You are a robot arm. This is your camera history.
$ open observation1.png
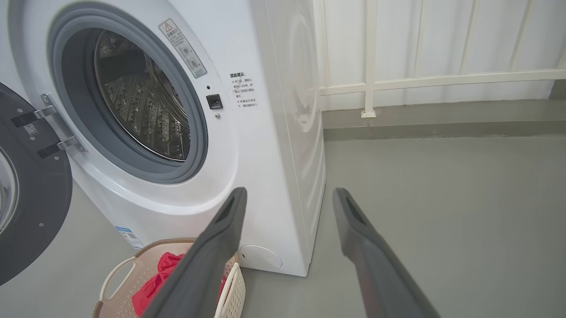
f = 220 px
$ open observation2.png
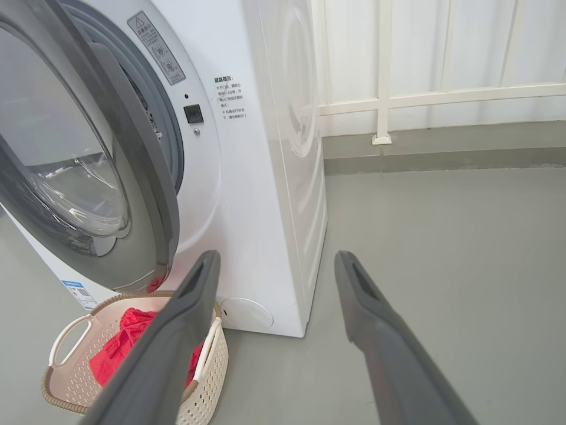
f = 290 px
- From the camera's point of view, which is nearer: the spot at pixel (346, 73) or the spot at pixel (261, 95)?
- the spot at pixel (261, 95)
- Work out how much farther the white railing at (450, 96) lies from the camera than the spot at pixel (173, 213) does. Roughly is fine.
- 25 inches
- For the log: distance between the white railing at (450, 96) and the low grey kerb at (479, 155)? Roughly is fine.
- 8 inches
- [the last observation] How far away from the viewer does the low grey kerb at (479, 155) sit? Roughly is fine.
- 35 inches
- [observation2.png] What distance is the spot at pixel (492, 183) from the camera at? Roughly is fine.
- 34 inches
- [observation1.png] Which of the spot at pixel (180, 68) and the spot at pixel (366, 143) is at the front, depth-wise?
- the spot at pixel (180, 68)
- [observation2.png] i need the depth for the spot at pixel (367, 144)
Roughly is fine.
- 39 inches
